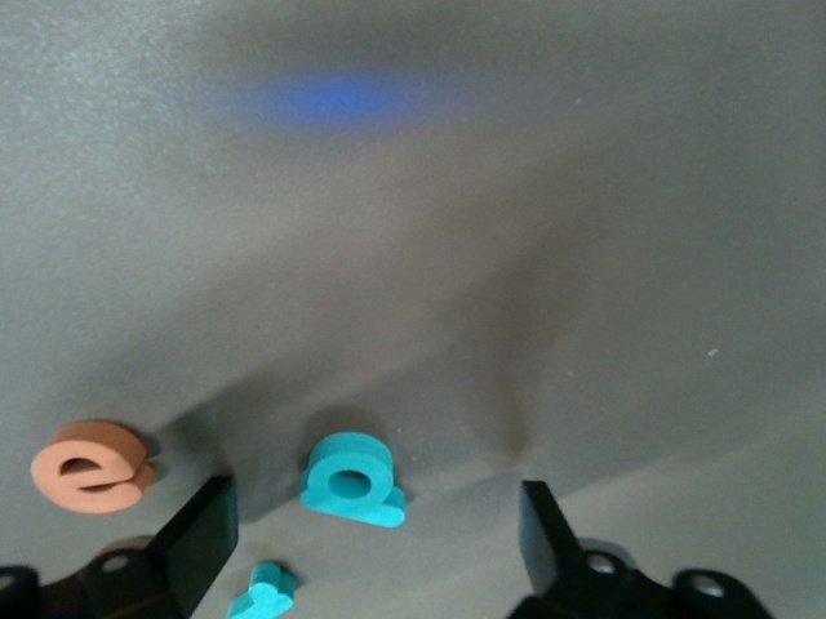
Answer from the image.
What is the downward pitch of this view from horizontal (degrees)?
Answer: around 63 deg
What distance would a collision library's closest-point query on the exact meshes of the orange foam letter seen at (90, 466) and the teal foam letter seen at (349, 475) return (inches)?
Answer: around 1.6 inches
